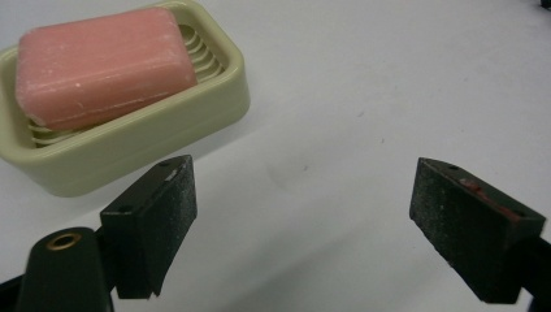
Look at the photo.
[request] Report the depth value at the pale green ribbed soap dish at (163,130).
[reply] About 14.4 centimetres
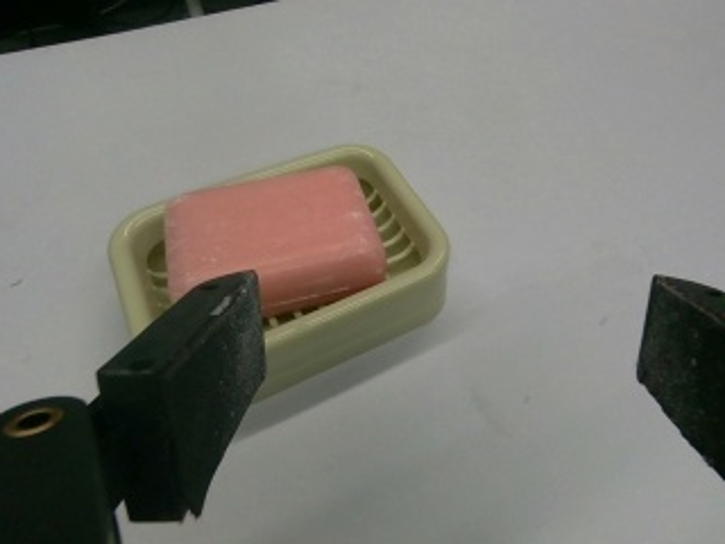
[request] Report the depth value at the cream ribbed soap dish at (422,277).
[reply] About 18.6 centimetres
